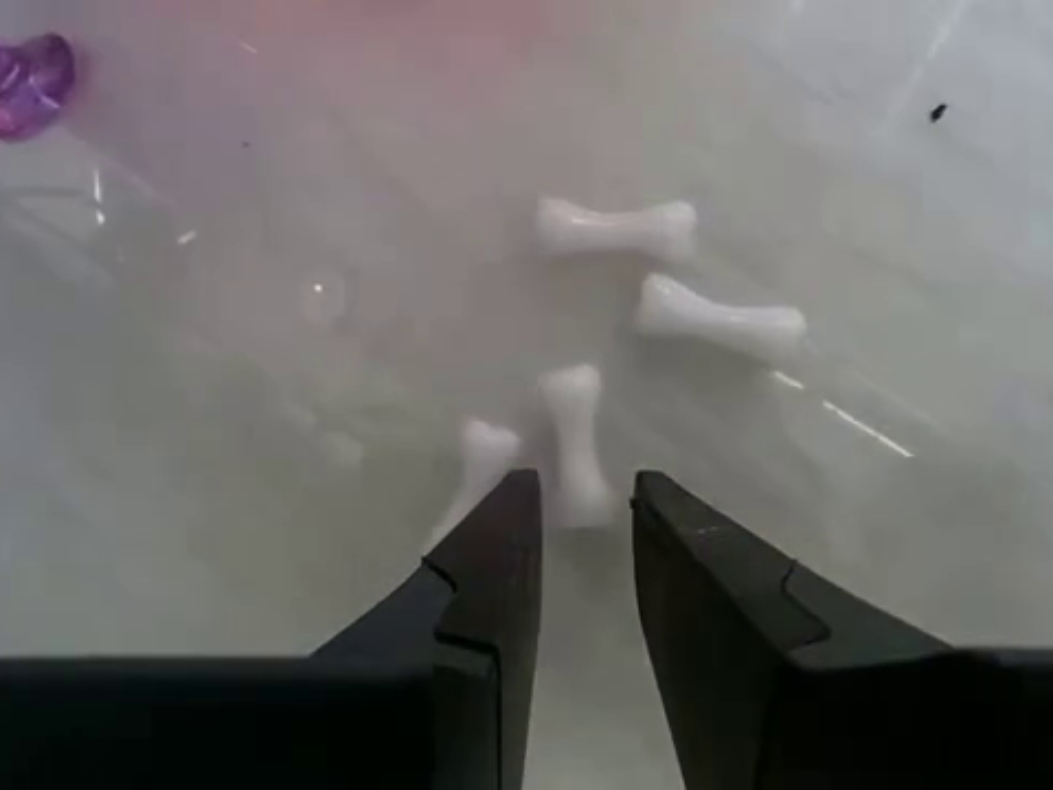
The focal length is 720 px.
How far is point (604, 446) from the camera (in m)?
0.115
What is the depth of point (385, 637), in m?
0.061
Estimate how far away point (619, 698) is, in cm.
11.4
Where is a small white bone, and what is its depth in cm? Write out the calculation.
Location: (753, 330)
Opposite edges: (641, 301), (799, 341)
Size in the image = √((799 − 641)² + (341 − 301)²) = 163 px
Real size ≈ 2.5 cm
Distance = focal length × real size / size in the image = 720 × 2.5 / 163 = 11.0 cm
